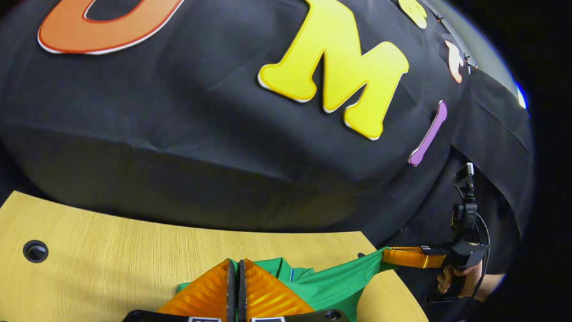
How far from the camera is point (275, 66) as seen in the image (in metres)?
0.29

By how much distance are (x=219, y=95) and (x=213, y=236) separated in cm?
30.7

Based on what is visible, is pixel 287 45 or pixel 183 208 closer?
pixel 287 45

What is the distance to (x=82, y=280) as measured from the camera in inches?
4.92

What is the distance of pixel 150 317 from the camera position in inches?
1.68

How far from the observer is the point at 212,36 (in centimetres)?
23.2

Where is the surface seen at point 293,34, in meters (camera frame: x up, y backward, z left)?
(0.240, -0.283, -0.028)

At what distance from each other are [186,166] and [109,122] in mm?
149

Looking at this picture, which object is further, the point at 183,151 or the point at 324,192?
the point at 324,192

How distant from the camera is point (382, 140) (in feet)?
1.60

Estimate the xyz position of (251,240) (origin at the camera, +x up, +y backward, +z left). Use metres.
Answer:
(-0.199, -0.413, 0.070)

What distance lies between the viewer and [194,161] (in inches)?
11.78

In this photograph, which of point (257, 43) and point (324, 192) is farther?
point (324, 192)

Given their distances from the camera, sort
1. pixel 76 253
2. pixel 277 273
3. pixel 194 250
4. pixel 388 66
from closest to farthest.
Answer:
pixel 76 253, pixel 194 250, pixel 277 273, pixel 388 66

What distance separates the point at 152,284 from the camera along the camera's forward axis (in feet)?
0.67

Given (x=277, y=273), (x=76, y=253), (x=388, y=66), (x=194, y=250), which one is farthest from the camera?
(x=388, y=66)

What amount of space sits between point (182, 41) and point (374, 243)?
98.8cm

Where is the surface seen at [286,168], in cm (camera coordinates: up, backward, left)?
(-1.5, -38.5, 0.0)

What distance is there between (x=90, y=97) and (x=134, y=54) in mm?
95

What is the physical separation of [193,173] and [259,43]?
266 millimetres

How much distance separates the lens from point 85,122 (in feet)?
0.60

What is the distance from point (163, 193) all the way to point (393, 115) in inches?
21.94

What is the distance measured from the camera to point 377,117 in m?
0.44
